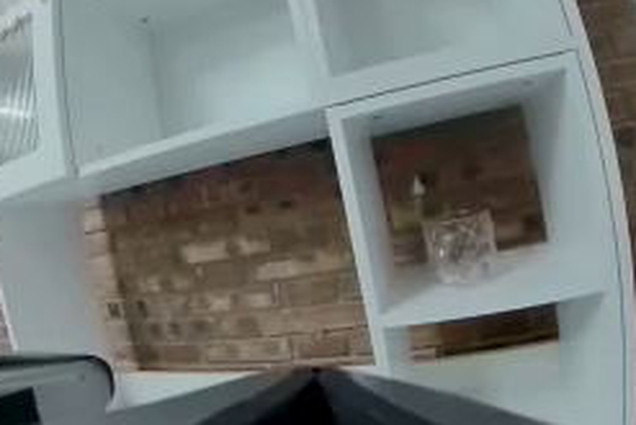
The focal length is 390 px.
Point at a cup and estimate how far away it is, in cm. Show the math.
Pixel: (457, 243)
Opposite edges: (429, 256), (495, 245)
Span in the image = sqrt((495 - 429)^2 + (256 - 245)^2) = 67 px
True span ≈ 8.4 cm
Distance = focal length * true span / span in the image = 390 * 8.4 / 67 = 48.9 cm
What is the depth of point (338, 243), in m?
0.76
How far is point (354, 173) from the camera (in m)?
0.45
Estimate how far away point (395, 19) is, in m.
0.65
